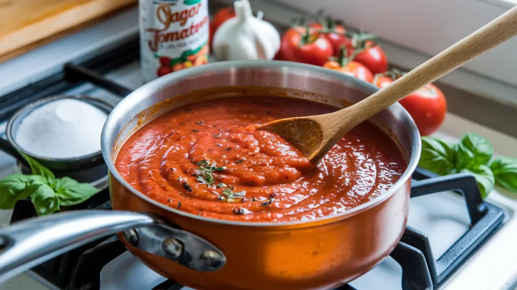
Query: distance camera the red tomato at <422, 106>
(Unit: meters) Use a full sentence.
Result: The red tomato at <422, 106> is at a depth of 0.734 meters.
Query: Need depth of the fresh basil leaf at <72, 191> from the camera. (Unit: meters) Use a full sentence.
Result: The fresh basil leaf at <72, 191> lies at roughly 0.632 meters from the camera.
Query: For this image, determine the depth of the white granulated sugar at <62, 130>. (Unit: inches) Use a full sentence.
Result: The white granulated sugar at <62, 130> has a depth from the camera of 26.9 inches.
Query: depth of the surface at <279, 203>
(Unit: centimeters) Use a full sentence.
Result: The estimated depth of the surface at <279, 203> from the camera is 56.9 centimeters.
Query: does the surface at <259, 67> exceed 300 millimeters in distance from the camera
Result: Yes
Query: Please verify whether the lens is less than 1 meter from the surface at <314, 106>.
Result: Yes
